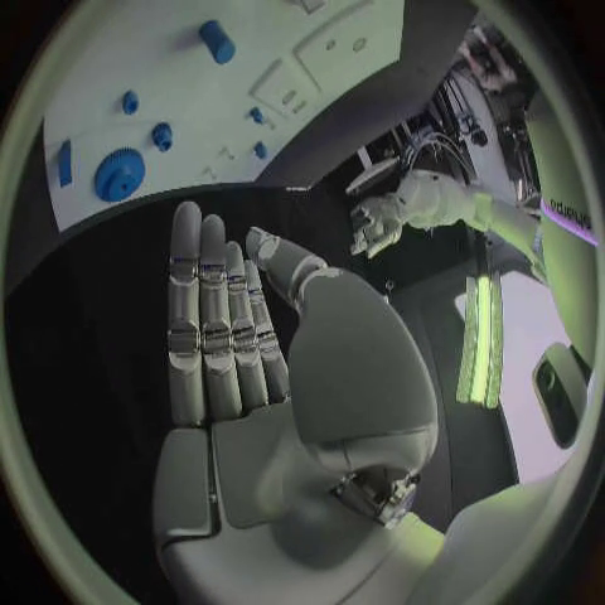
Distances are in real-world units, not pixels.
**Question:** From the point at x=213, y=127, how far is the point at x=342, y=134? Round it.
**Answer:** The point at x=213, y=127 and the point at x=342, y=134 sit about 37 centimetres from each other.

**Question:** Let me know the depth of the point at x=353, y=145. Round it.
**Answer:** Relative to the camera, the point at x=353, y=145 sits at a depth of 49 centimetres.

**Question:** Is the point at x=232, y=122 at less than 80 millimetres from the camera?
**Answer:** no

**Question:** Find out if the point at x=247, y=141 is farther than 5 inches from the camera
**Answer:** yes

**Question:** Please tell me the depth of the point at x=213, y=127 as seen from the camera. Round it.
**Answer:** The point at x=213, y=127 sits 16 centimetres from the camera.

